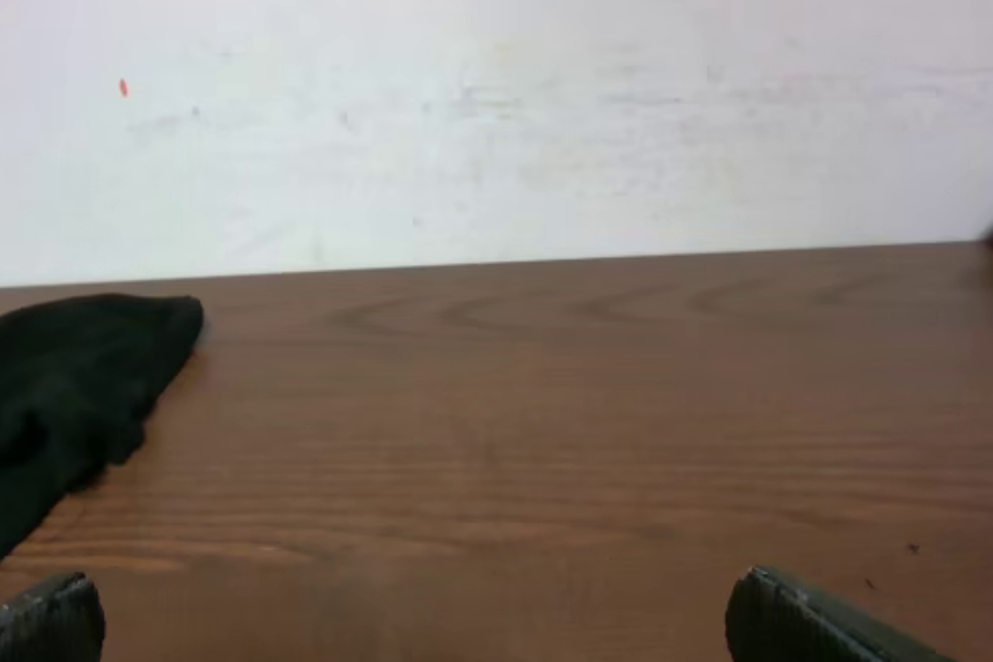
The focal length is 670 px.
Lining my fingers up with the wood grain at (442, 509) takes a sideways move of 1.3 centimeters right.
The distance from the camera to the wood grain at (442, 509) comes out to 35.0 centimeters.
